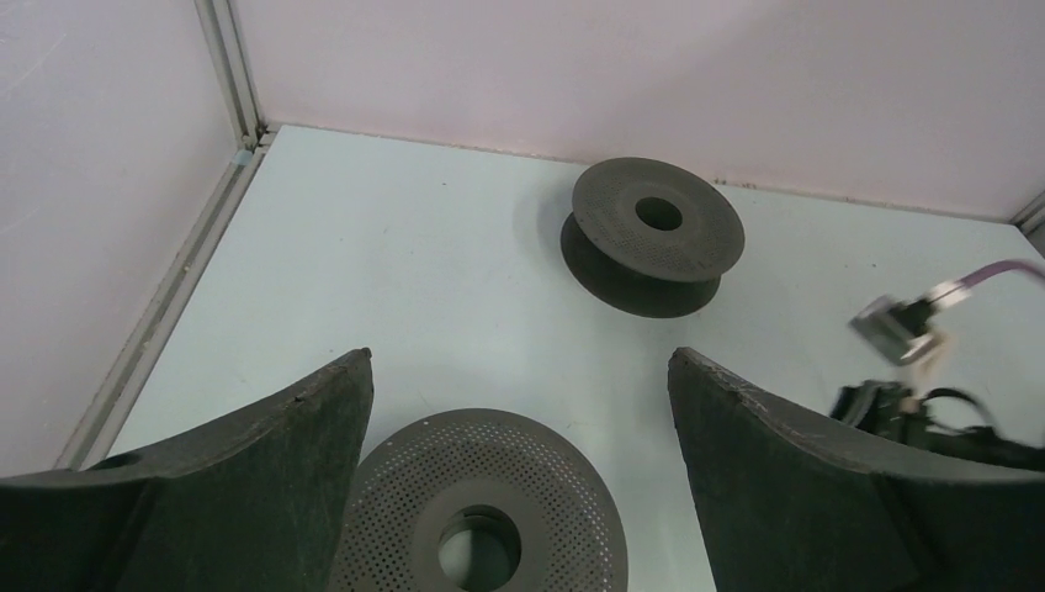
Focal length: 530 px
Seen from the camera, does the big spool at pixel column 651, row 241 have to move closer or farther to get over to the dark grey perforated spool at pixel column 477, row 456?
Answer:
Closer.
Does the big spool at pixel column 651, row 241 come in wider than 5 in?
Answer:
Yes.
is the big spool at pixel column 651, row 241 down or up from the dark grey perforated spool at pixel column 477, row 456 in the frame
Answer:
Up.
